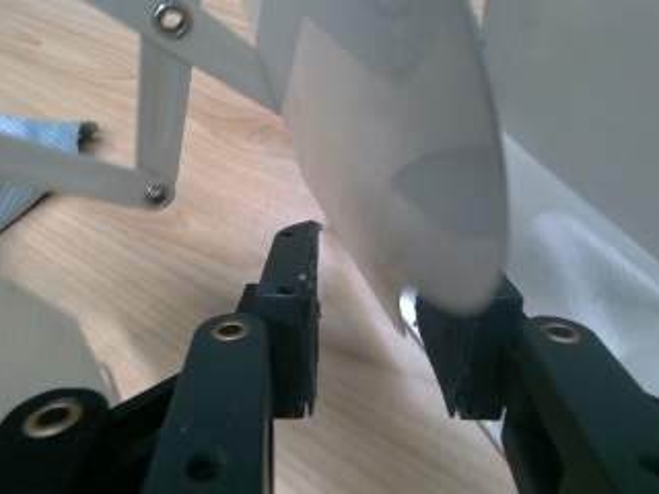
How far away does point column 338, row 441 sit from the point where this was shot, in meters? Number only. 0.146
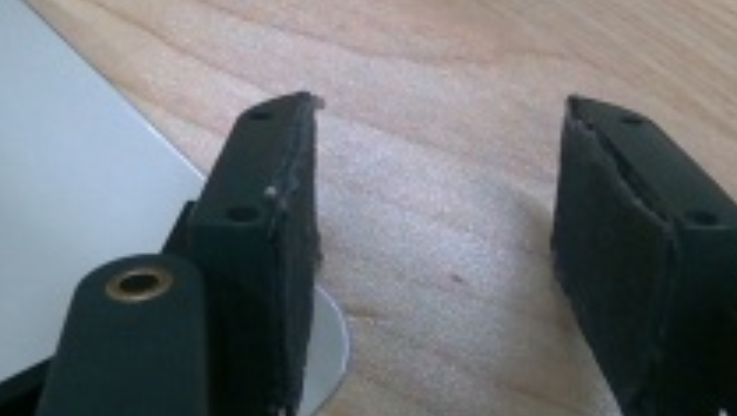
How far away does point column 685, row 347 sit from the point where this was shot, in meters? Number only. 0.071
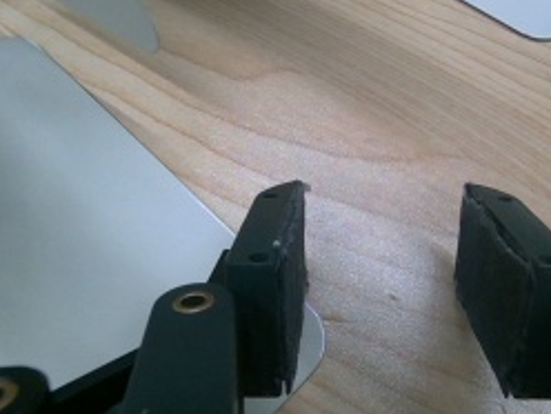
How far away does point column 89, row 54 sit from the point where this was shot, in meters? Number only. 0.155
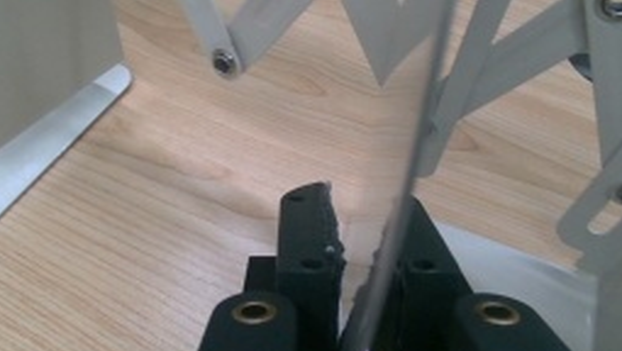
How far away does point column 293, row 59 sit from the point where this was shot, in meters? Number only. 0.241
